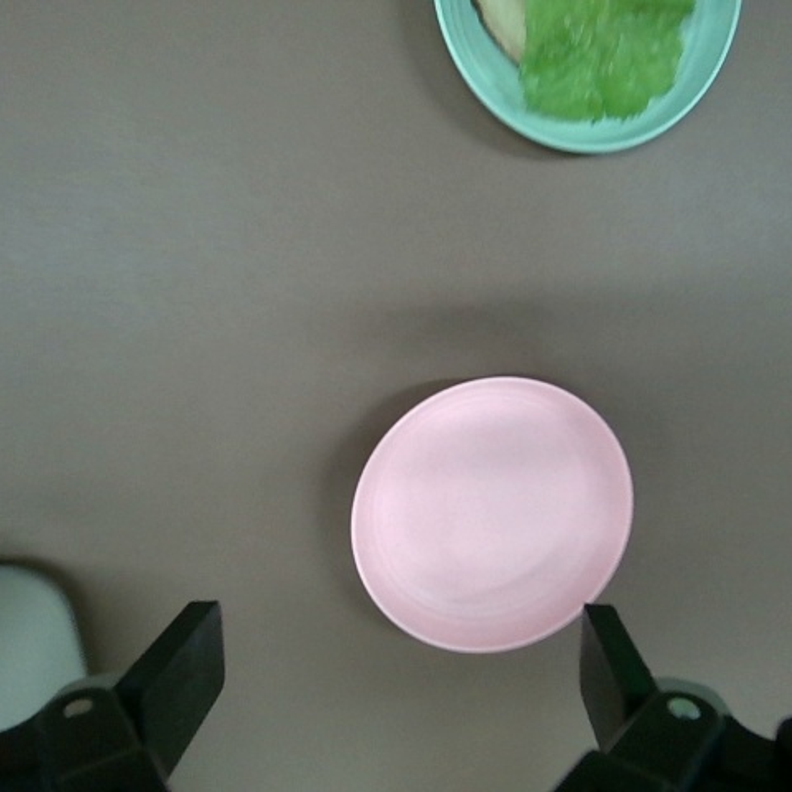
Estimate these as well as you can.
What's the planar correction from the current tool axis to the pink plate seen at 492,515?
4.7 centimetres to the right, 4.4 centimetres down.
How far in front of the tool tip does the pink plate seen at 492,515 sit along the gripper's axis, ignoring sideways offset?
About 29.2 centimetres.
